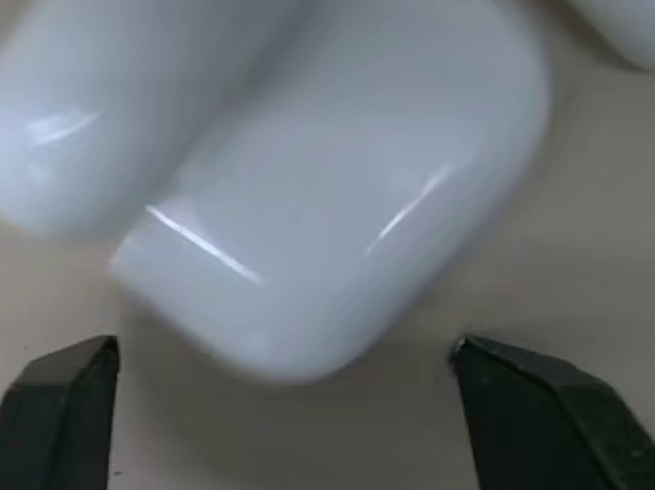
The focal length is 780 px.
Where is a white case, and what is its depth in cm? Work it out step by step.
Location: (341, 184)
Opposite edges: (251, 94), (459, 249)
Size in the image = √((459 - 251)² + (249 - 94)²) = 259 px
True size ≈ 2.6 cm
Distance = focal length · true size / size in the image = 780 · 2.6 / 259 = 7.8 cm
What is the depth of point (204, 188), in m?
0.077
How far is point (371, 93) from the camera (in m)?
0.073
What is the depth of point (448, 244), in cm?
7.7
